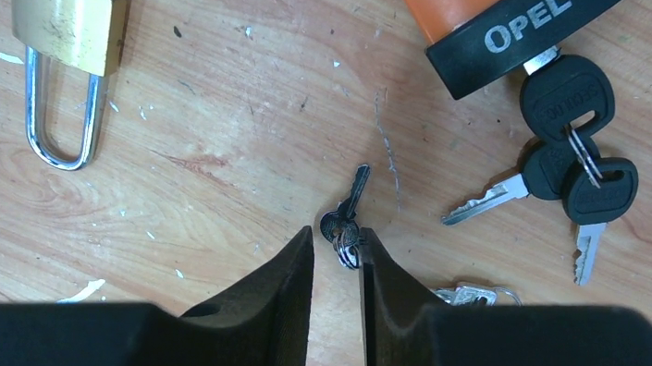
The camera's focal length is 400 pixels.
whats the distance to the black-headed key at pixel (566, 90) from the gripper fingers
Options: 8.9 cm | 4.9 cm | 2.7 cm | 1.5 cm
8.9 cm

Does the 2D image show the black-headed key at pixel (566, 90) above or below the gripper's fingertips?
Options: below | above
above

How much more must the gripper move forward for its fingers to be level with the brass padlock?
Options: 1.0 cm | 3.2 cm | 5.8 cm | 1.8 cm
3.2 cm

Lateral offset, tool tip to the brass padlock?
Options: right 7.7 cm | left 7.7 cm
left 7.7 cm

